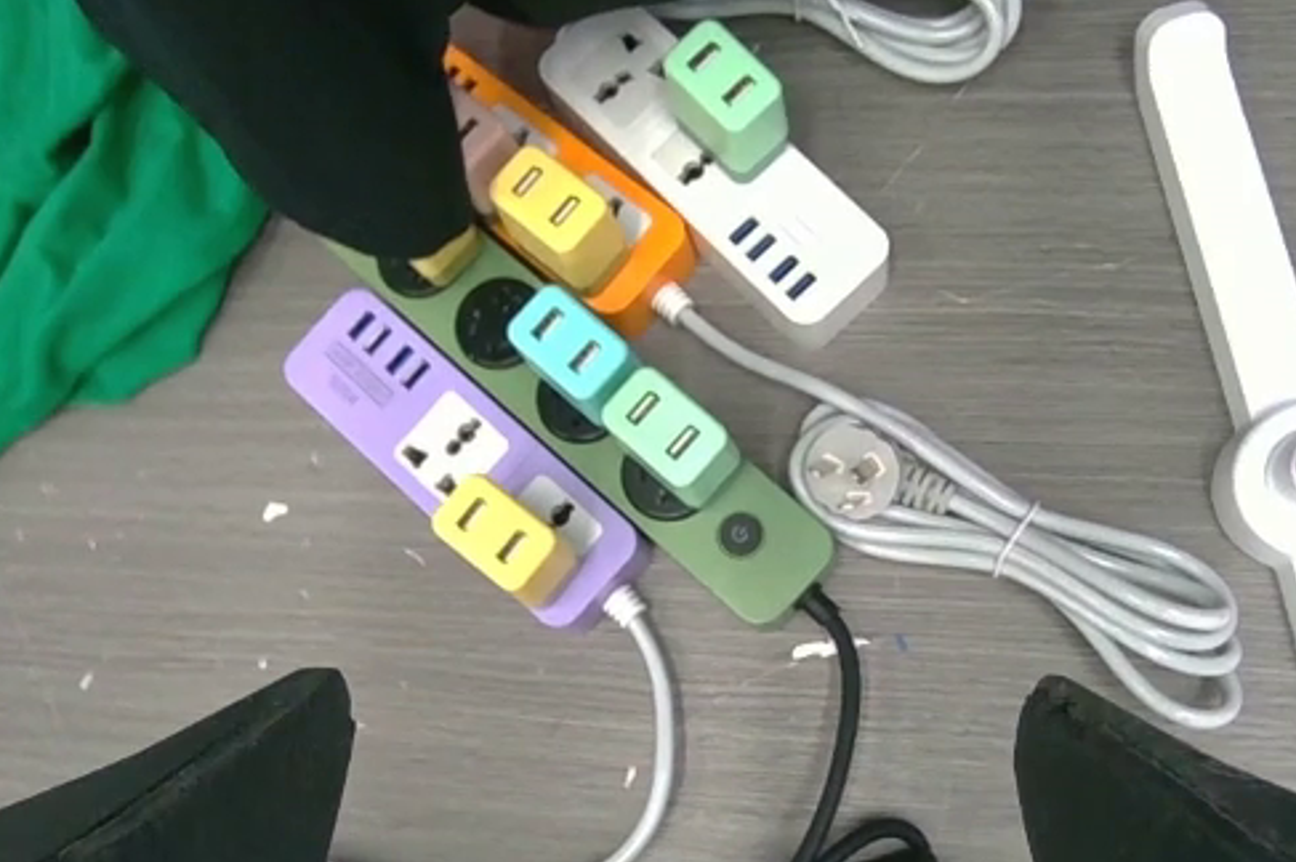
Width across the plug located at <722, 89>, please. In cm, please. 3.4
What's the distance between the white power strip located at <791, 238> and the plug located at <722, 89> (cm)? 6.1
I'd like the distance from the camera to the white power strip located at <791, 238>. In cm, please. 42.8
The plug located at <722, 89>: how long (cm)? 5.0
